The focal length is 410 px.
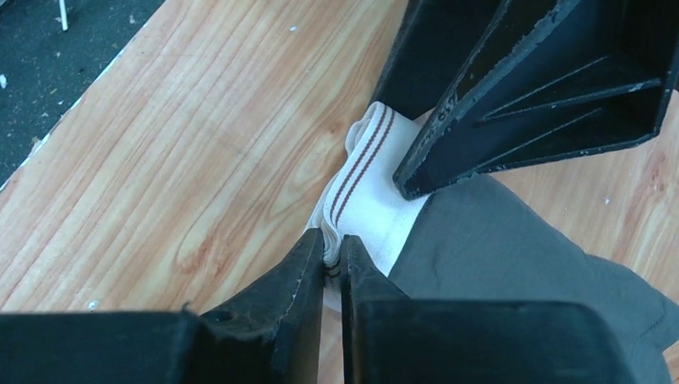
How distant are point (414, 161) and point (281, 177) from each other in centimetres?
5.1

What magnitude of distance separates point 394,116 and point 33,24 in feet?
0.430

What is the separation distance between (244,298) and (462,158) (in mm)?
85

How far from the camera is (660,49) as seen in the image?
103 millimetres

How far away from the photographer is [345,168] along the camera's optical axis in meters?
0.159

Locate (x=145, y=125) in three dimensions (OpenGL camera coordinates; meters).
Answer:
(-0.064, 0.022, -0.136)

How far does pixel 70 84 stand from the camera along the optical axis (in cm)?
14.5

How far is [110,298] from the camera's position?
0.428 feet

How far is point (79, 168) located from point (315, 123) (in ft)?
0.266

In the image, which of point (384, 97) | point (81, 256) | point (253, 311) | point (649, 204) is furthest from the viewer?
point (649, 204)

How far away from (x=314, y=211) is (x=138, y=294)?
67mm

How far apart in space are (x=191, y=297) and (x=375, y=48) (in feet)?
0.400

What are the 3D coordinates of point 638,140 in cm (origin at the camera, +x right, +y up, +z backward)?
(9.4, 1.6, -12.4)

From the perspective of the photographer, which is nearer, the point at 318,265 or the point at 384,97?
the point at 318,265

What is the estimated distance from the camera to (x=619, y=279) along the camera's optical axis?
0.757ft

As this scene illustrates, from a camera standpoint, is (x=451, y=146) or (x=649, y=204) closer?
(x=451, y=146)

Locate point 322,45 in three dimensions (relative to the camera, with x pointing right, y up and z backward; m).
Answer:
(-0.006, 0.059, -0.163)

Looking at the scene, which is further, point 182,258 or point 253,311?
point 182,258

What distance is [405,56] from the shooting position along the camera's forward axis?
0.149 metres

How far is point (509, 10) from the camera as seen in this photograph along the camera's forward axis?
0.338 ft

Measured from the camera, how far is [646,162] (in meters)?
0.254

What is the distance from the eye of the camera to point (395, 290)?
90mm

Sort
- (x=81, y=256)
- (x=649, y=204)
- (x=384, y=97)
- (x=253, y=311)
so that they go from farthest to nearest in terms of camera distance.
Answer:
(x=649, y=204) → (x=384, y=97) → (x=81, y=256) → (x=253, y=311)
